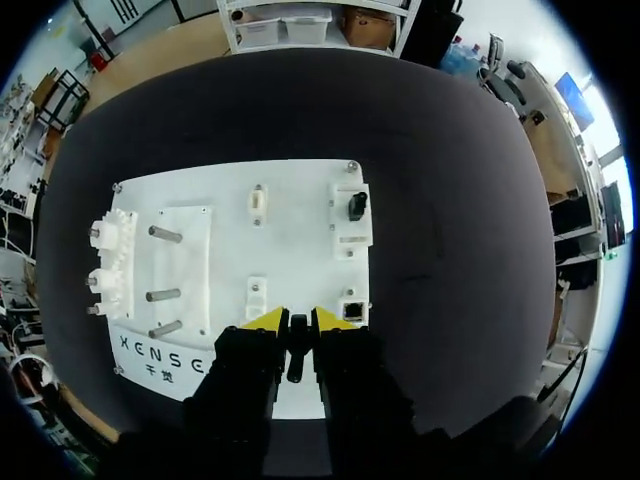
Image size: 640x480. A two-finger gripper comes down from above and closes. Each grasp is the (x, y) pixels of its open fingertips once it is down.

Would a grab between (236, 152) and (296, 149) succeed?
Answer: No

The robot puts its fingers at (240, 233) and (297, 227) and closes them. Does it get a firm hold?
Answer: No

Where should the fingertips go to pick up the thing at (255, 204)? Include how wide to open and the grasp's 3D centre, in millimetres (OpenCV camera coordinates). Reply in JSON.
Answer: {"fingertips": [[238, 204], [279, 204]], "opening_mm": 37, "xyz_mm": [-43, -25, 177]}

